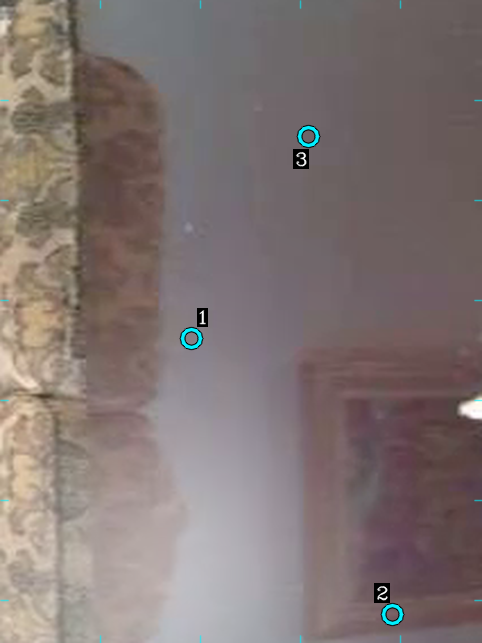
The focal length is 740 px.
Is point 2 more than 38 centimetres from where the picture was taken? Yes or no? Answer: no
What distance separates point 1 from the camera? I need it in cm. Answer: ~44.5 centimetres
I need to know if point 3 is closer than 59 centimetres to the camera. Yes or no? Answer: yes
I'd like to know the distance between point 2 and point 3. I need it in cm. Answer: ~21.6 centimetres
